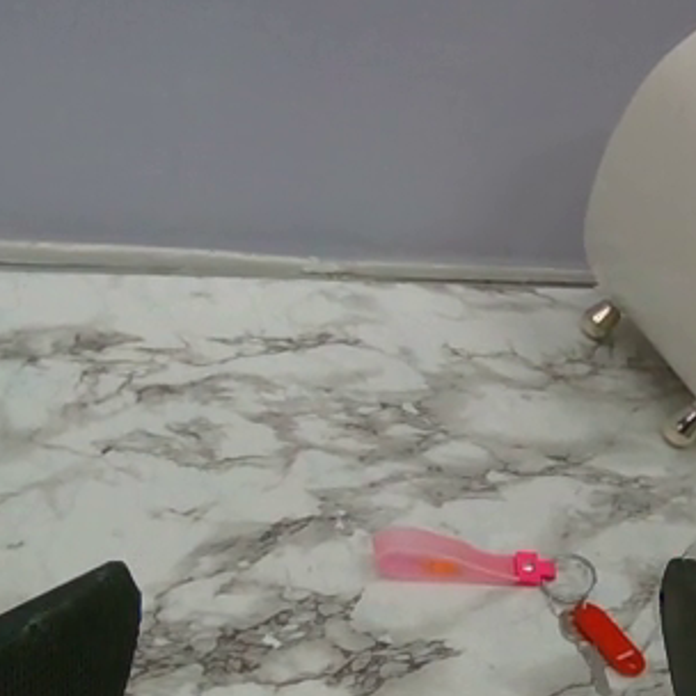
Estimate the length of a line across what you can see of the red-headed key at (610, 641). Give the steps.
True span ≈ 4.8 cm
Edges: (577, 604), (639, 674)
Apparent span = √((639 - 577)² + (674 - 604)²) = 94 px
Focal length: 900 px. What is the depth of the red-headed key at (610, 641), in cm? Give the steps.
Distance = focal length × true span / apparent span = 900 × 4.8 / 94 = 46.0 cm
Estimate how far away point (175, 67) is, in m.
0.558
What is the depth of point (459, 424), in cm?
57.2
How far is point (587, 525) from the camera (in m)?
0.536
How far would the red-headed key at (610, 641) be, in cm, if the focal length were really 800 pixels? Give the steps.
Distance = focal length × true span / apparent span = 800 × 4.8 / 94 = 40.9 cm
